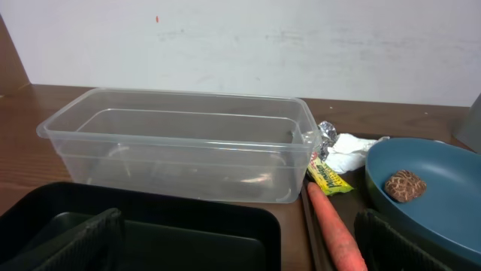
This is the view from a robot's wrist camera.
Which half of a non-mirrored copy of this photo contains the carrot, left or right?
Answer:
right
Which sideways error, right or left from the camera's view, does the gripper have when the carrot is the reference?
Answer:
left
